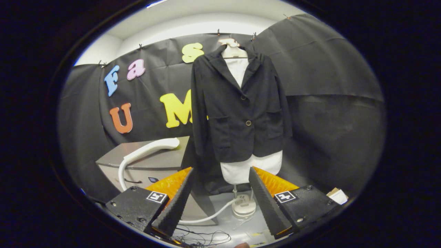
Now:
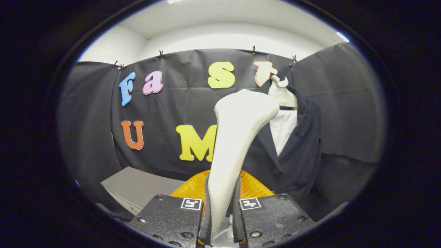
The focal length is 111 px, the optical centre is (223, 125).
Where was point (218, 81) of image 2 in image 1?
[190, 57]
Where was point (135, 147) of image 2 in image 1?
[125, 131]
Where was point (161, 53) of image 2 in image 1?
[140, 45]
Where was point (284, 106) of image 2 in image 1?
[236, 56]
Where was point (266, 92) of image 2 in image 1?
[222, 51]
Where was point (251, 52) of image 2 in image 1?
[216, 34]
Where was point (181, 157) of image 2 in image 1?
[167, 125]
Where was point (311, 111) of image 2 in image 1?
[261, 58]
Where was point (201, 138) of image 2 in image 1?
[182, 102]
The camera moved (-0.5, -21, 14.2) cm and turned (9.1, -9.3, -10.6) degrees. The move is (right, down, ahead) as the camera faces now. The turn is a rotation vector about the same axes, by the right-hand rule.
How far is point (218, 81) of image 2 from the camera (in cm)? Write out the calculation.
Match in image 1: (190, 57)
Lens distortion: too large to triangulate
Depth by eye ~ 71.4 cm
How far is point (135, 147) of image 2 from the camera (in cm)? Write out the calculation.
Match in image 1: (125, 131)
Lens distortion: too large to triangulate
Depth by eye ~ 72.4 cm
